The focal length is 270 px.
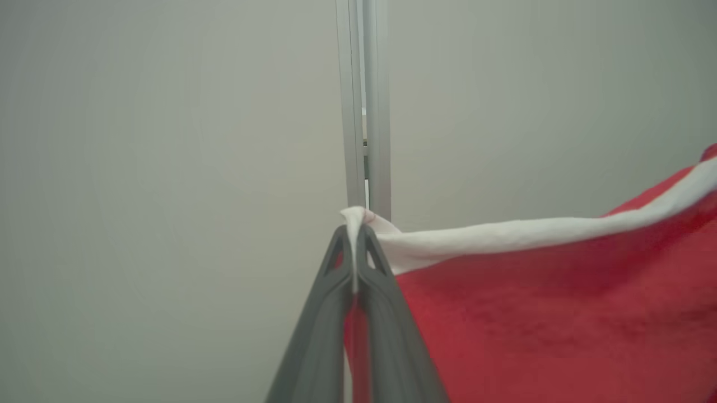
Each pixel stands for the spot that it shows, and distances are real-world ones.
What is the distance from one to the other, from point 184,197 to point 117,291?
164 mm

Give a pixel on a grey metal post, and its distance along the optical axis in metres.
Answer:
[378, 112], 0.447 metres

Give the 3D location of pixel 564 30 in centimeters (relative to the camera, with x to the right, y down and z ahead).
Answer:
(39.0, -34.8, 49.8)

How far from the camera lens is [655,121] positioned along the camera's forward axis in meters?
0.58

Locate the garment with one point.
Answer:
[532, 313]

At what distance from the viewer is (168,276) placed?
0.39 meters

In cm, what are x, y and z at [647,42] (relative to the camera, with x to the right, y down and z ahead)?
(60.6, -35.9, 53.1)

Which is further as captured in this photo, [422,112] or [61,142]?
[422,112]

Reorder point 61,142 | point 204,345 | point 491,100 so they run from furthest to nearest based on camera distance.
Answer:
1. point 491,100
2. point 204,345
3. point 61,142

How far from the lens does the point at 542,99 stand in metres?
0.53

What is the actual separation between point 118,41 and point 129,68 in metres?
0.03

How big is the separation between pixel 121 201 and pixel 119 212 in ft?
0.05

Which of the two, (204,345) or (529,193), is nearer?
(204,345)

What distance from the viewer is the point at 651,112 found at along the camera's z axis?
574mm

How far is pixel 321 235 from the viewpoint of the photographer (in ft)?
1.49

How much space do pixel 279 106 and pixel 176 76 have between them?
13.5 cm

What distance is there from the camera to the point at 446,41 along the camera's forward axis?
1.464ft

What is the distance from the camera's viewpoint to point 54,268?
34.5cm

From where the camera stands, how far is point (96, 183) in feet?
1.14
